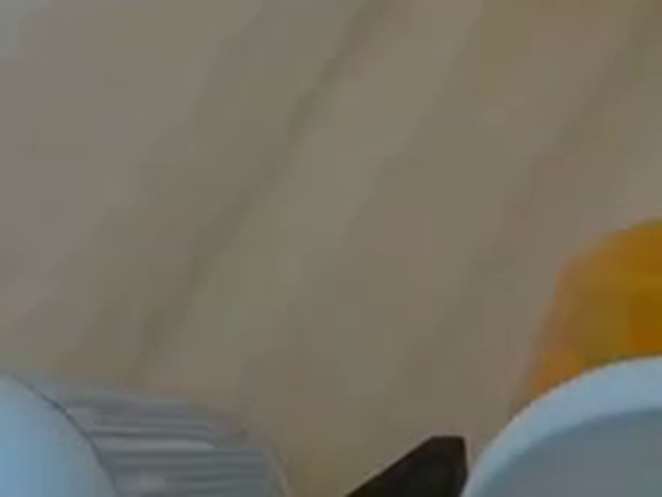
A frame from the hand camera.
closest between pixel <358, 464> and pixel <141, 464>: Pixel <141, 464>.
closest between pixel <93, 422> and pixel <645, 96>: Pixel <93, 422>.
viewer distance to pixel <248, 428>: 23 centimetres.
